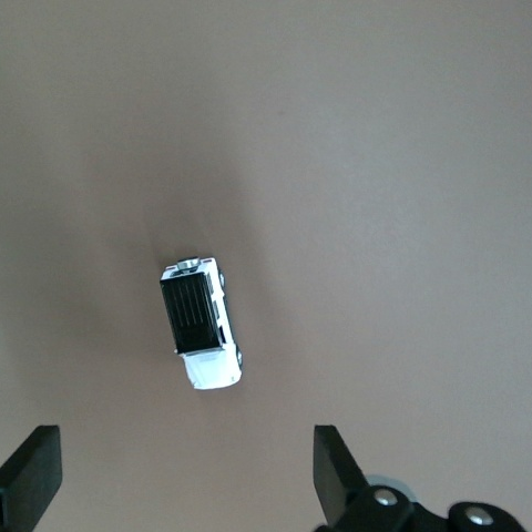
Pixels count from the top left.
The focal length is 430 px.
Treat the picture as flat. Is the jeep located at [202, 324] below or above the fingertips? Above.
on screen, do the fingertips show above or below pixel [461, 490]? Above.
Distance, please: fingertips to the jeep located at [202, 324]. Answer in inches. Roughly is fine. 9 in.
